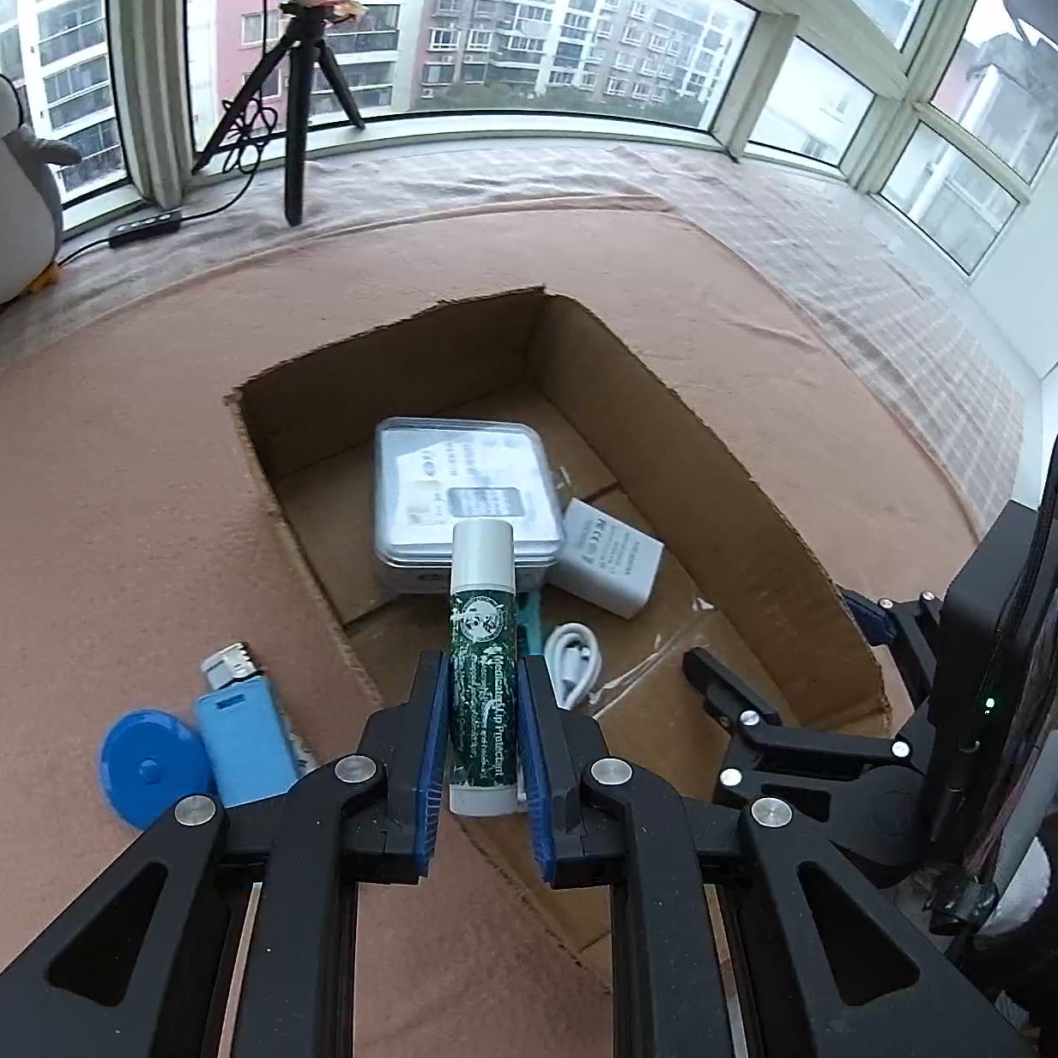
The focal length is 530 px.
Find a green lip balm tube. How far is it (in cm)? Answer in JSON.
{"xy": [480, 655], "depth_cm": 11.4}
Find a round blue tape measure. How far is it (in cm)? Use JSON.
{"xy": [150, 767], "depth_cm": 15.7}
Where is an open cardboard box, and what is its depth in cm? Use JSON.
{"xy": [755, 492], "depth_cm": 20.6}
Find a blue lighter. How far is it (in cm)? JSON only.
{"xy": [244, 737], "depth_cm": 17.0}
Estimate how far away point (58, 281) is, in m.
0.299
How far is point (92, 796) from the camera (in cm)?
15.3
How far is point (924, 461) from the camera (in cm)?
35.4
